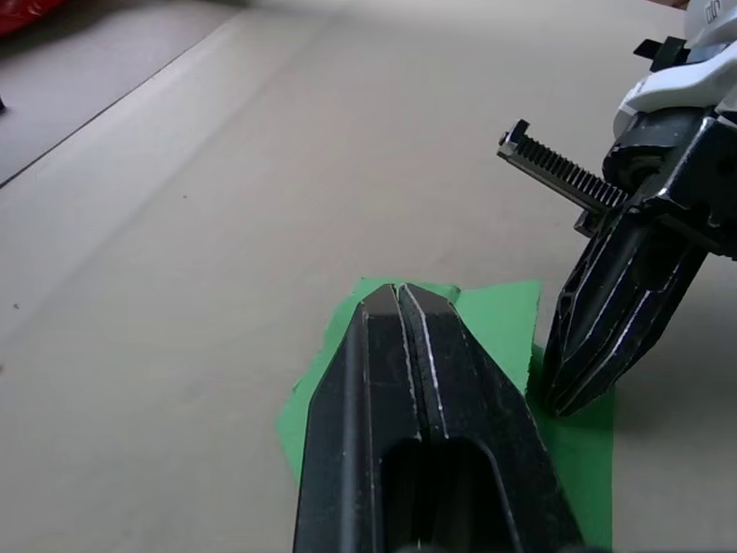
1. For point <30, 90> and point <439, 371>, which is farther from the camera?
Point <30, 90>, by depth.
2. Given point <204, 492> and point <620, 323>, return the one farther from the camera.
Looks like point <620, 323>.
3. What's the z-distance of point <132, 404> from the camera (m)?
Estimated at 0.151 m.
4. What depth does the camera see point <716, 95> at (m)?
0.152 m from the camera.
